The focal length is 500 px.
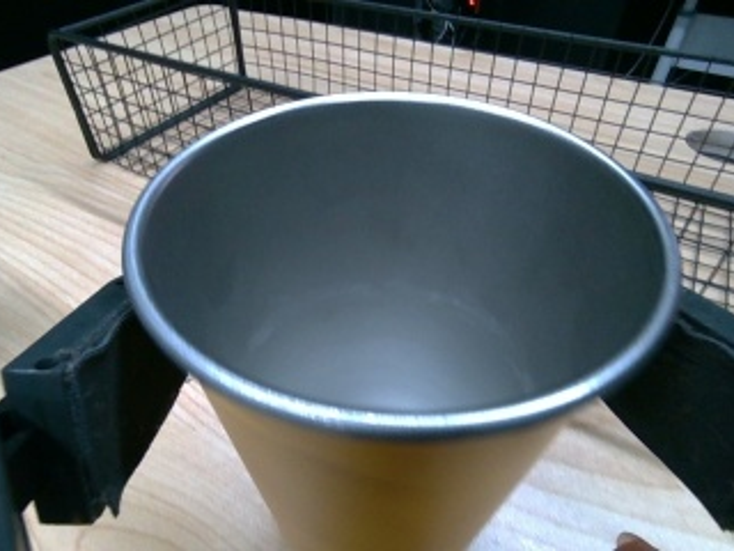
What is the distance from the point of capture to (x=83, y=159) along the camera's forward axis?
31.3cm

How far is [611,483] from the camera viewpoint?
16.3cm

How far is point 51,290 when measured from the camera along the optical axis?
22.5 cm

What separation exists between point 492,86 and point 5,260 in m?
0.35

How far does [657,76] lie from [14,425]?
6.022 ft

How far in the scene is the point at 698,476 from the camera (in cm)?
7.2

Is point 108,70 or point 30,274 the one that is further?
point 108,70

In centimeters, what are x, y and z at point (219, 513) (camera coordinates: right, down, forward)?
(-4.6, 7.4, 15.4)

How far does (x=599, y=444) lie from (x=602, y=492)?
1.7 cm

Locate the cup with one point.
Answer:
(400, 345)

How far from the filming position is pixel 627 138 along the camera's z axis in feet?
1.11

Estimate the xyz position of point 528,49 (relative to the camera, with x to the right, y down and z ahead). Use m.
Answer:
(0.534, -0.749, 1.667)

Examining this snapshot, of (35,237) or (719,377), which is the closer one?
(719,377)

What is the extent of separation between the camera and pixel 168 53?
44.9 centimetres

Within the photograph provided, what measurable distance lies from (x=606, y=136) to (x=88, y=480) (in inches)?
14.17

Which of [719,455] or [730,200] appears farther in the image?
[730,200]

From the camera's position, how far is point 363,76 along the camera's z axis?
1.354 ft

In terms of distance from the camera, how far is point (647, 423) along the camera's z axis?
0.259ft
